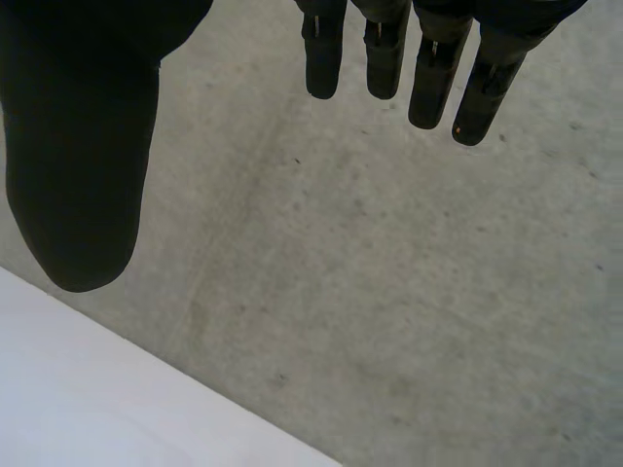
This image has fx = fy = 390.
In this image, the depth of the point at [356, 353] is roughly 63.5 cm.
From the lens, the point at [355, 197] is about 64.6 cm away.
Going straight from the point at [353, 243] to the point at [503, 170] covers 26.5 cm.
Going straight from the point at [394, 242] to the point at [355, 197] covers 9.8 cm.
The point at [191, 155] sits 69.9 cm from the camera.
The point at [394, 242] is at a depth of 63.2 cm.
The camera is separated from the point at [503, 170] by 60.8 cm.
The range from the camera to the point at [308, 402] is 64.4 cm.
